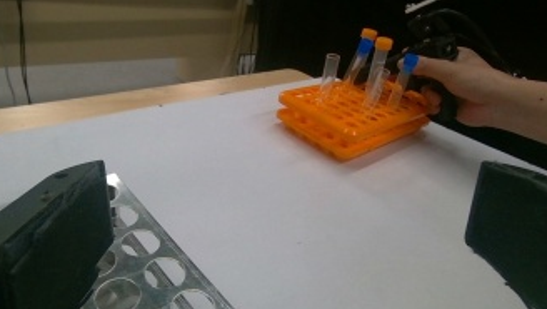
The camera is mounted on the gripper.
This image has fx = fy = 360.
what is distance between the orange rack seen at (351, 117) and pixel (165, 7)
1438 millimetres
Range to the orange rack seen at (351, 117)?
453 millimetres
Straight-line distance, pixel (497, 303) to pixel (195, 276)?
261 millimetres
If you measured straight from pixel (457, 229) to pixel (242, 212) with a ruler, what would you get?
222 millimetres
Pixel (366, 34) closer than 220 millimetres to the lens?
No
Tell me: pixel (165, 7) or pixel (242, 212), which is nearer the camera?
Pixel (242, 212)
